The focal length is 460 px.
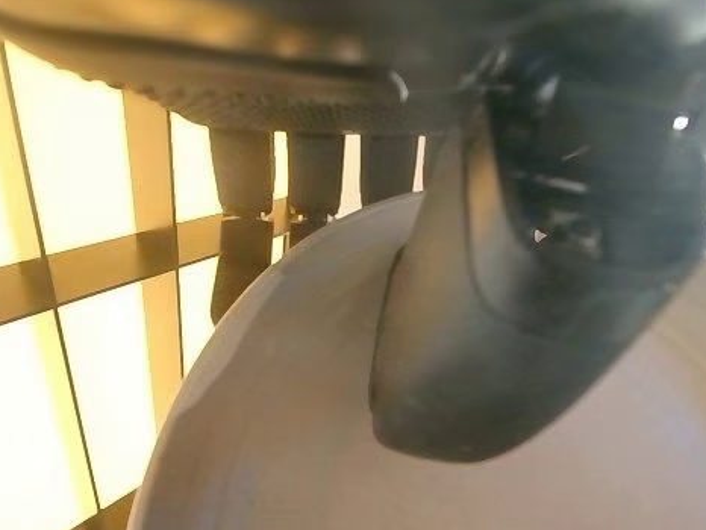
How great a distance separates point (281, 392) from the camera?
0.12 metres

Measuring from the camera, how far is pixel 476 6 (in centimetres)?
6.1

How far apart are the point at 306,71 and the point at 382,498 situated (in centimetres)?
9.5

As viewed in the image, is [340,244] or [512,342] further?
[340,244]

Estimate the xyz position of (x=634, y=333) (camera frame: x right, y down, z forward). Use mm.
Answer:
(37, 9, 60)

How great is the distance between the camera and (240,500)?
0.368ft

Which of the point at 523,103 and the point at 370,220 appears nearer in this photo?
the point at 523,103

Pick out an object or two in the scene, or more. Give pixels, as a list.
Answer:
- plate [603,495]

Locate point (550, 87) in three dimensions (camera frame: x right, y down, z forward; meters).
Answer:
(0.026, -0.024, 0.061)

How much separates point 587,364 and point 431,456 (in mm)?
48

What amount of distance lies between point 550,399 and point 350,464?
0.06 meters

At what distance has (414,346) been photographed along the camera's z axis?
0.264 ft

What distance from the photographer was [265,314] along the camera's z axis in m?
0.11

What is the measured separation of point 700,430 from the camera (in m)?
0.12

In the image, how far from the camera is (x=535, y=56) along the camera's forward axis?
0.06 m

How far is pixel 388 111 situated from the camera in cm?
7.4

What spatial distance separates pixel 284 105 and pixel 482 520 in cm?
10.3
